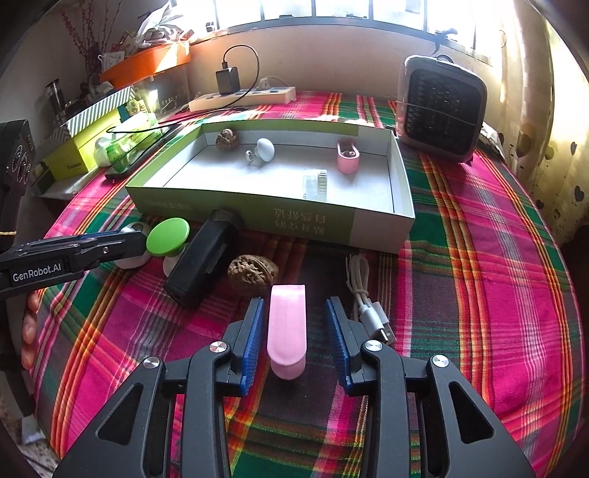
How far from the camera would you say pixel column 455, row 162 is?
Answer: 0.23 meters
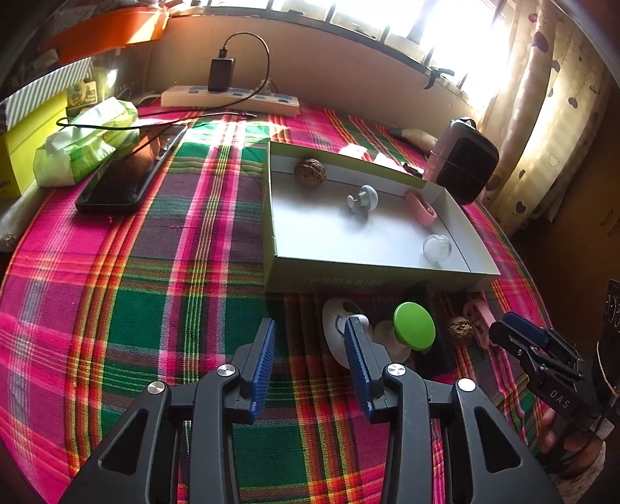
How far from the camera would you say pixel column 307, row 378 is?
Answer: 0.13 meters
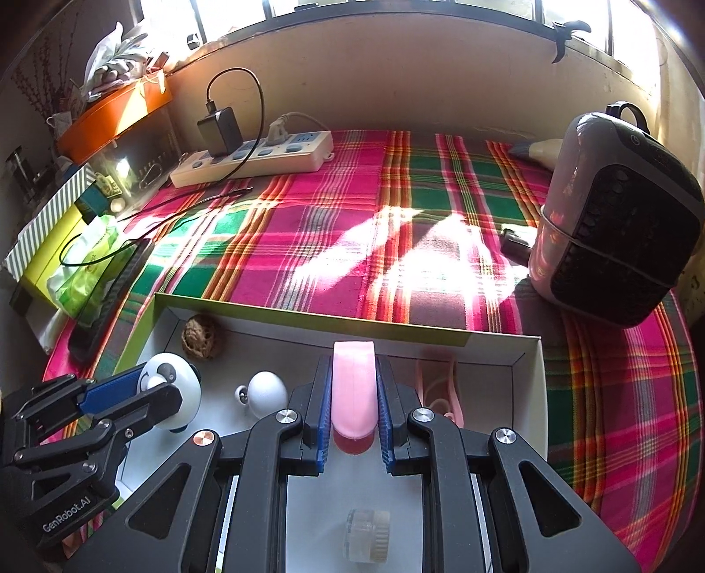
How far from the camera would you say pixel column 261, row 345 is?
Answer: 0.16 meters
